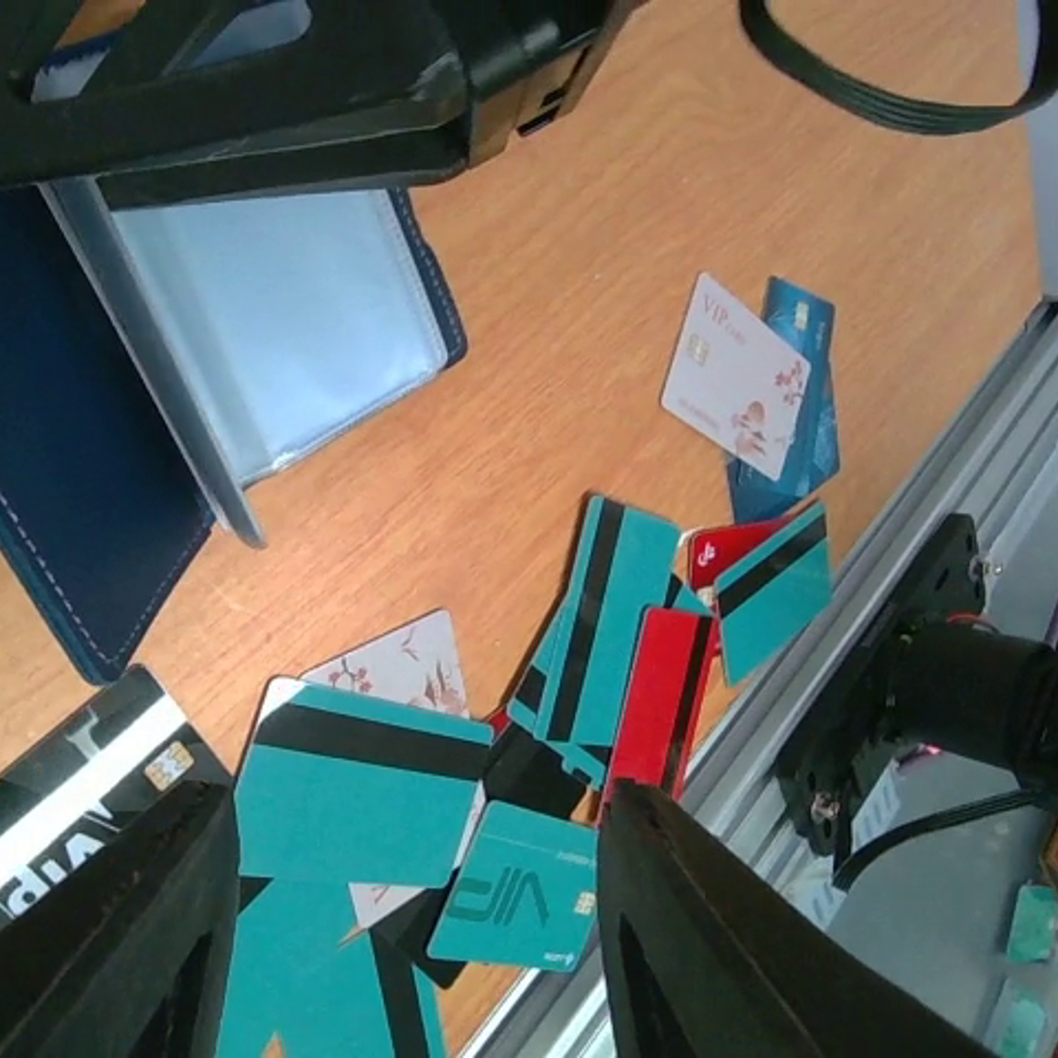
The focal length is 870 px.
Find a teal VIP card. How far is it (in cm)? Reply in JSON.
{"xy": [519, 909], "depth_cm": 30.1}
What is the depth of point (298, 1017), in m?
0.249
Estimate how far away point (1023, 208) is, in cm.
48.7
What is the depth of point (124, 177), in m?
0.166
